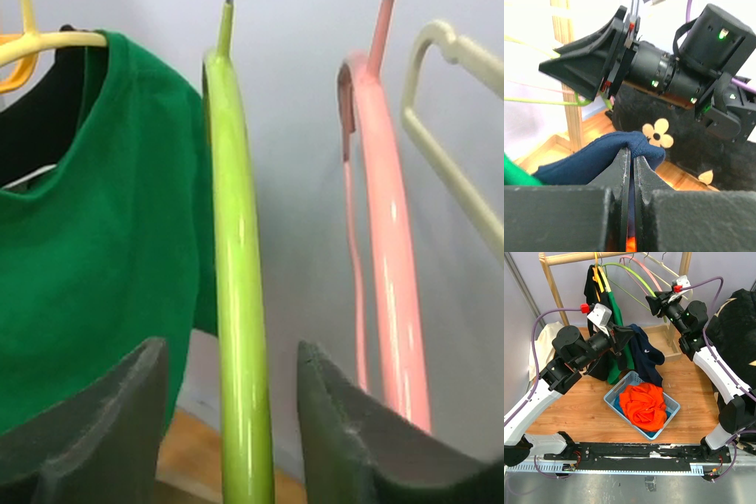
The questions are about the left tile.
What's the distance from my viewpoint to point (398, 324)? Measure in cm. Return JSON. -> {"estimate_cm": 14.4}
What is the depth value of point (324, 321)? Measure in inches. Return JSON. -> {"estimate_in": 22.1}
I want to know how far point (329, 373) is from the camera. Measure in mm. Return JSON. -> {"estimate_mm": 117}
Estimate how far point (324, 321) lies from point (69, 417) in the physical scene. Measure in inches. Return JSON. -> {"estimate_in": 19.0}
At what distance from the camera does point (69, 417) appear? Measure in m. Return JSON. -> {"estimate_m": 0.092}
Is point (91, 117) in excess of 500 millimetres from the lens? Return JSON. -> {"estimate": false}
